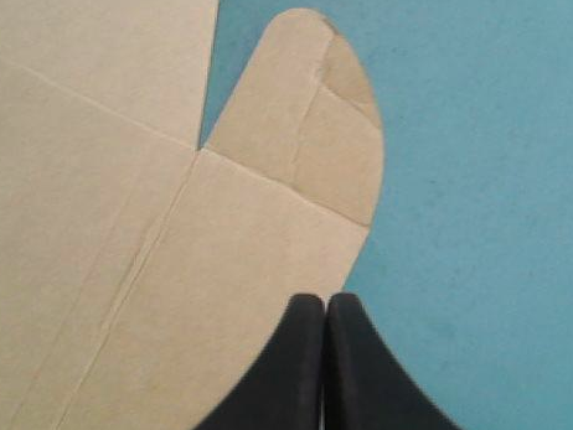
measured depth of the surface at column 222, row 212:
32.7 cm.
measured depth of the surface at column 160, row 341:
32.4 cm.
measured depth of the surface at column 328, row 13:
33.4 cm.
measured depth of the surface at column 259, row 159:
32.9 cm.
